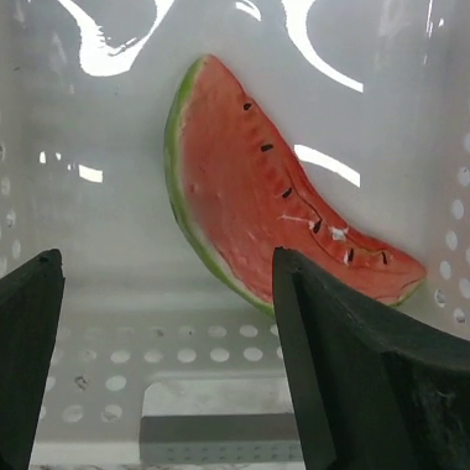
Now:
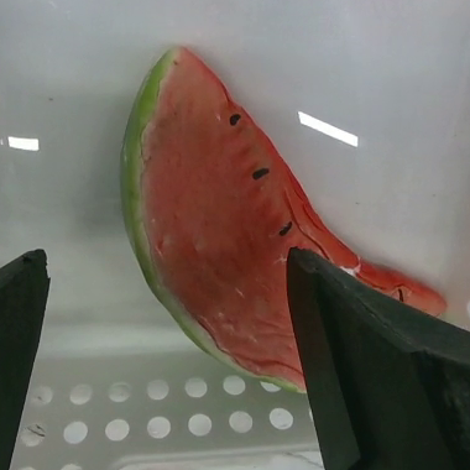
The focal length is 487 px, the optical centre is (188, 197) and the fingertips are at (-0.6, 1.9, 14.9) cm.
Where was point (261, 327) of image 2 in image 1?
[267, 264]
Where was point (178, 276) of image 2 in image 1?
[205, 216]
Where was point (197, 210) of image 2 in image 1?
[219, 169]
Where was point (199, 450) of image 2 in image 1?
[219, 371]
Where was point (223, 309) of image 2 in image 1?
[238, 246]
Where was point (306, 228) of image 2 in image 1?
[303, 193]
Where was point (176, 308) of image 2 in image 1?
[202, 241]
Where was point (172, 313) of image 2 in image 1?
[197, 248]
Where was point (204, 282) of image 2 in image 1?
[224, 224]
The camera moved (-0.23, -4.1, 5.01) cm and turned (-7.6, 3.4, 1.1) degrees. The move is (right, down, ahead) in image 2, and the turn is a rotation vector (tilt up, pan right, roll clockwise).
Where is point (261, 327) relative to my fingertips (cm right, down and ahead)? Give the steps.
Match in image 1: (267, 264)
Lens distortion: small
With the camera's turn undone = (267, 264) rotated by (7.6, -3.4, -1.1) degrees = (238, 197)
Parallax in y = 197 - 327 = -130 px
Pixels from centre = 197 - 197 = 0 px
Depth = (focal length × move down - pixels from centre × move ahead) / parallax = (487 × (-4.1) - 0 × 5.01) / (-130) = (-1996.7 - 0) / (-130) = -1996.7 / (-130) = 15.4 cm
Right of the camera = (x - centre x) × depth / focal length = (261 - 188) × 15.4 / 487 = 2.3 cm
Down from the camera = (y - centre y) × depth / focal length = (327 - 197) × 15.4 / 487 = 4.1 cm
From the fingertips = (right, down, depth) - fingertips = (2.3, 4.1, 15.4) - (-0.6, 1.9, 14.9) = (2.9, 2.2, 0.5) cm
Between the fingers? no
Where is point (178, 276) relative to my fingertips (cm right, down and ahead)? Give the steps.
Match in image 1: (205, 216)
Lens distortion: small
With the camera's turn undone = (205, 216) rotated by (7.6, -3.4, -1.1) degrees = (176, 151)
Parallax in y = 151 - 276 = -125 px
Pixels from centre = 151 - 197 = -46 px
Depth = (focal length × move down - pixels from centre × move ahead) / parallax = (487 × (-4.1) - (-46) × 5.01) / (-125) = (-1996.7 - (-230.46)) / (-125) = -1766.24 / (-125) = 14.1 cm
Right of the camera = (x - centre x) × depth / focal length = (178 - 188) × 14.1 / 487 = -0.3 cm
Down from the camera = (y - centre y) × depth / focal length = (276 - 197) × 14.1 / 487 = 2.3 cm
From the fingertips = (right, down, depth) - fingertips = (-0.3, 2.3, 14.1) - (-0.6, 1.9, 14.9) = (0.3, 0.4, -0.8) cm
Between the fingers? yes
